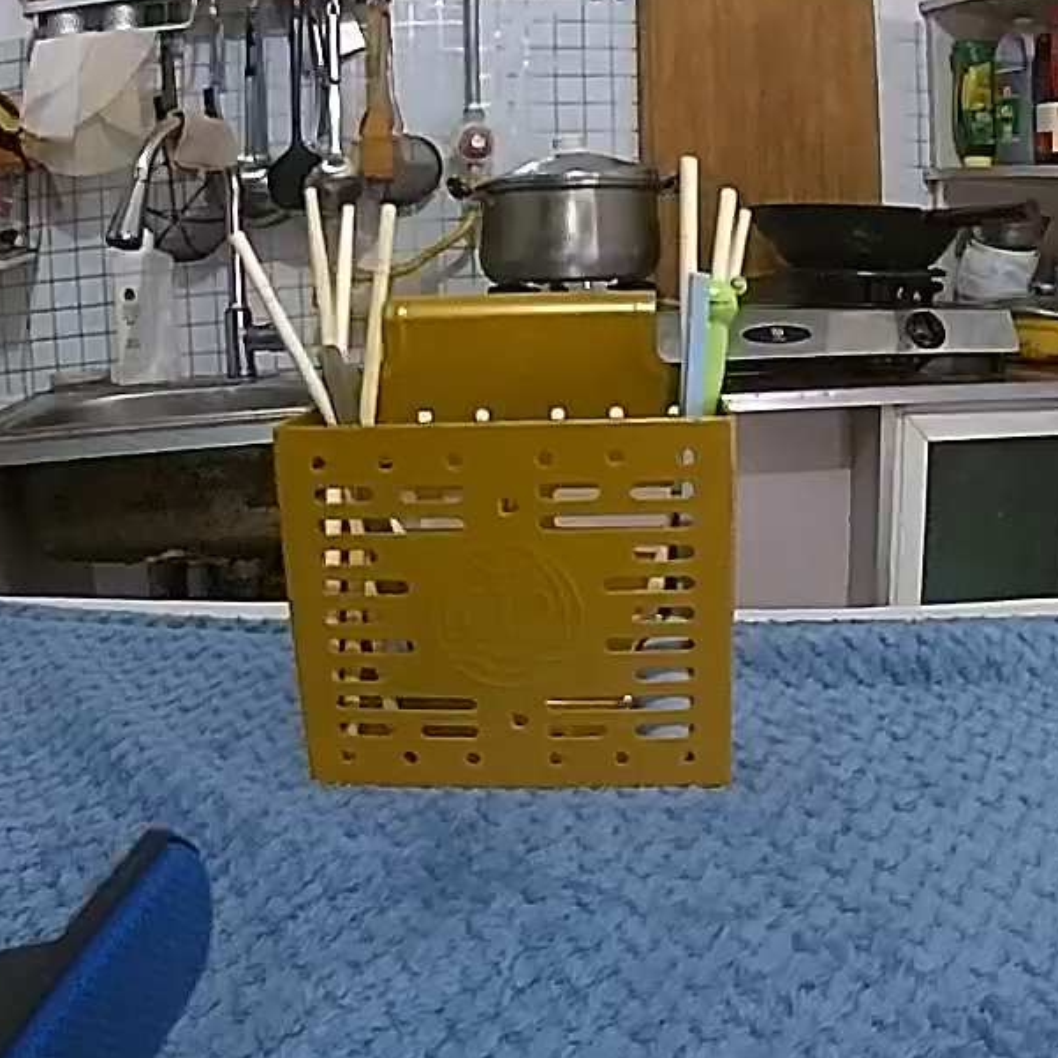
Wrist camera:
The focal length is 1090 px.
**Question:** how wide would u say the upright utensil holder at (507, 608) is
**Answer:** Approximately 151 millimeters.

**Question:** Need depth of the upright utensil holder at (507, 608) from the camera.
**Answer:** I'd estimate 358 millimeters.

